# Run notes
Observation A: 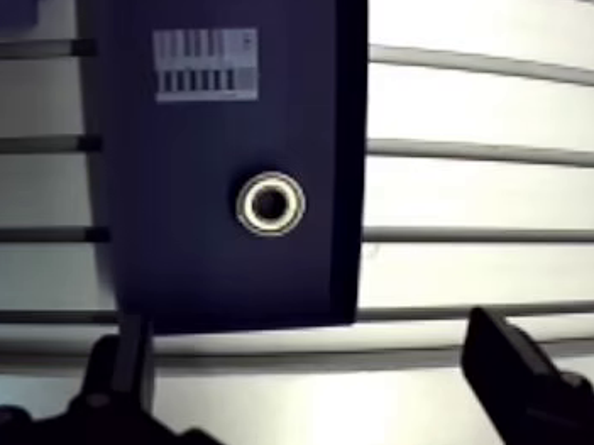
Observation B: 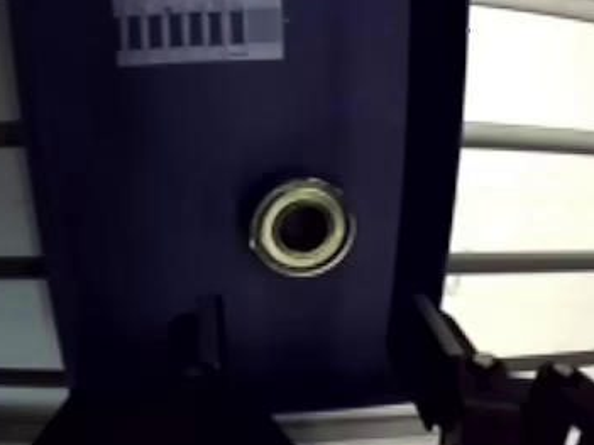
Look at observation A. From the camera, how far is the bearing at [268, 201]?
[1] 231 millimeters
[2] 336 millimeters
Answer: [2]
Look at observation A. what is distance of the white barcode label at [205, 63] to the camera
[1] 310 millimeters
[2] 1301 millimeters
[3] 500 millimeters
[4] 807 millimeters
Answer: [1]
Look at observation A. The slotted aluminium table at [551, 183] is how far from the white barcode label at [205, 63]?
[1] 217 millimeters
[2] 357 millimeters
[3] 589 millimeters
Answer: [1]
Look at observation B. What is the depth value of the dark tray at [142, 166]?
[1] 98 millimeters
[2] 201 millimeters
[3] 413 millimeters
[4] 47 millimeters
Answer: [2]
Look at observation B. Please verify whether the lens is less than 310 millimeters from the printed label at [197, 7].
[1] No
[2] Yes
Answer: [2]
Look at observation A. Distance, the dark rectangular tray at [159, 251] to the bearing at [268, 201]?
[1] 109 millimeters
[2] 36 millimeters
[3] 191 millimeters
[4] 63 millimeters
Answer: [4]
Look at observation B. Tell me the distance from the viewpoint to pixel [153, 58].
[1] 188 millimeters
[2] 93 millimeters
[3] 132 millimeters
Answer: [1]
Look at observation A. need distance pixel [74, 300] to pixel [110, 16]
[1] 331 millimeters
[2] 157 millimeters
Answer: [2]
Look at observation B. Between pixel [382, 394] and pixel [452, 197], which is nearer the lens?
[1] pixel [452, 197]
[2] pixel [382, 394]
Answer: [1]
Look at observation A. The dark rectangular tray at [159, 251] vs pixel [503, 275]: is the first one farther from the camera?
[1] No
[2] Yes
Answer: [1]
